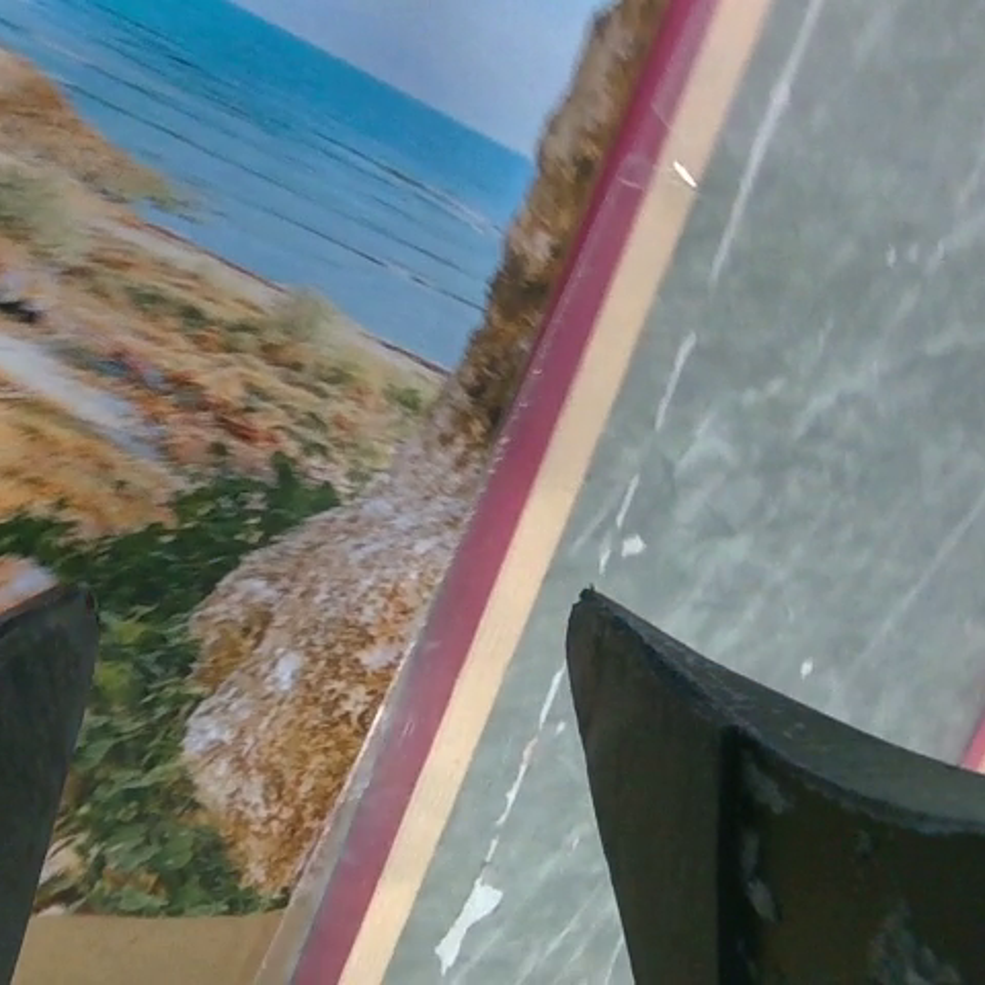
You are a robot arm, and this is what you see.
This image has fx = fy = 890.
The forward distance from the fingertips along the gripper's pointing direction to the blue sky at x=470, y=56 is 0.111 m.
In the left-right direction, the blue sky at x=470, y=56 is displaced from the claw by 0.028 m right.
